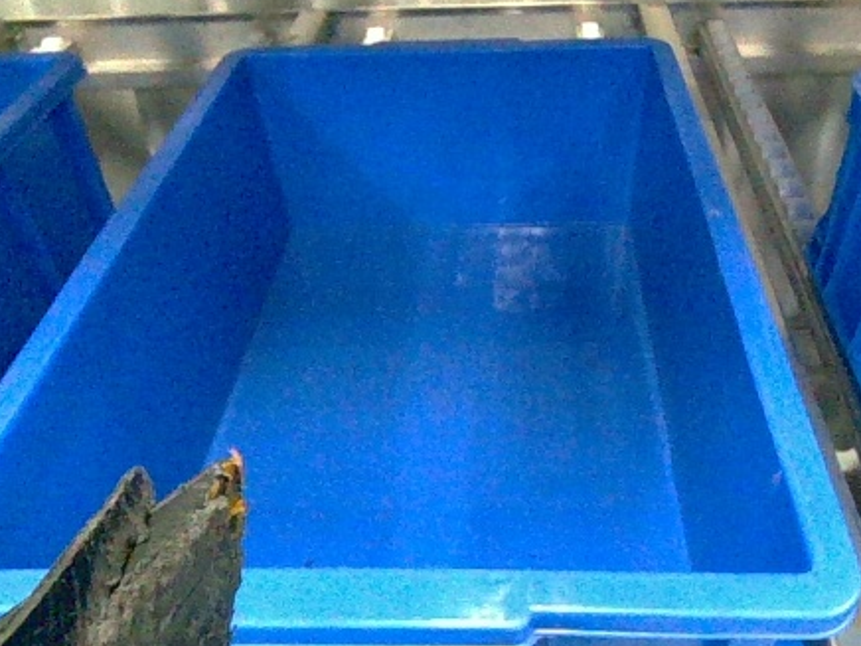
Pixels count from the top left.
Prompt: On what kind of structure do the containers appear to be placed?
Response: A metal rack or frame

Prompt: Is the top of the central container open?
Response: Yes, it is open.

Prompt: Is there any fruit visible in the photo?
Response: No, there is none.

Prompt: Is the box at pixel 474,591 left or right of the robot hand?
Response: Left.

